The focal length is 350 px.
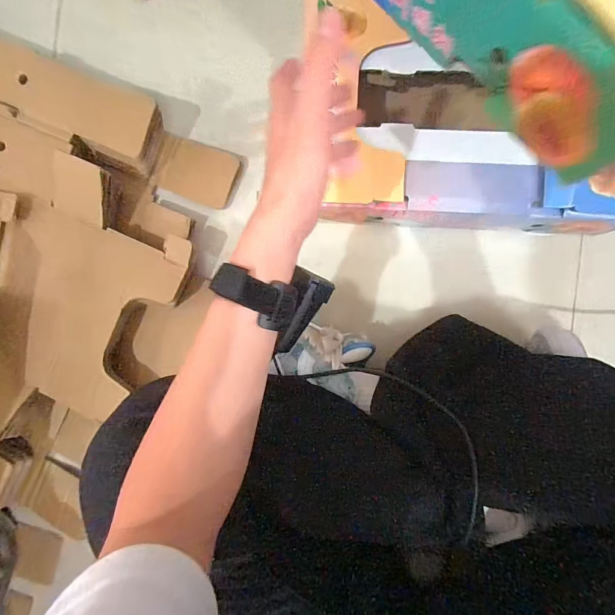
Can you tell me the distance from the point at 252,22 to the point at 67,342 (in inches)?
21.04

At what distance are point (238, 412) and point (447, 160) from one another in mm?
340

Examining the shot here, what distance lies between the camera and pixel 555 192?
14.41 inches

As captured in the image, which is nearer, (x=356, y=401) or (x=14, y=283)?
(x=356, y=401)

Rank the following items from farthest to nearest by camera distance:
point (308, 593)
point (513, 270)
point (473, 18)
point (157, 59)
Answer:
point (157, 59)
point (513, 270)
point (308, 593)
point (473, 18)

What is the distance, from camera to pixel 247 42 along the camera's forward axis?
1.702 feet

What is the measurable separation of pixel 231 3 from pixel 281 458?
64.0 centimetres

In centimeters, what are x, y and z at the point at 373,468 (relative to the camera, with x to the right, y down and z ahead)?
(7.9, 18.9, 40.6)

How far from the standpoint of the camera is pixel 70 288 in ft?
1.651

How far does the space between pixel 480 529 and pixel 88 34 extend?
86.2cm

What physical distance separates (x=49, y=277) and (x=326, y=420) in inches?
16.74

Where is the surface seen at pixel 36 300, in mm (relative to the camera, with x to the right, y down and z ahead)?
(-369, -10, 495)

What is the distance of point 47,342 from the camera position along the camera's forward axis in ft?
1.663

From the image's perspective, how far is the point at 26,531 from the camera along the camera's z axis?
1.817ft

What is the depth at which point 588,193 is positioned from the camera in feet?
1.197

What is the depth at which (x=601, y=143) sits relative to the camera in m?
0.209

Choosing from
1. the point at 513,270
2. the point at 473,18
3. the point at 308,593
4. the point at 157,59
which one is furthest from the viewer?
the point at 157,59

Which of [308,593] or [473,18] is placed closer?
[473,18]

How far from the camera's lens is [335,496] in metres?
0.391

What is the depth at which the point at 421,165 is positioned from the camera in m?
0.383

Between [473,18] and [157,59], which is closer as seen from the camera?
[473,18]

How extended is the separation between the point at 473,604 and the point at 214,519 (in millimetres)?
303

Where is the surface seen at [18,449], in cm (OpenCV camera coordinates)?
(-41.2, 20.5, 51.9)
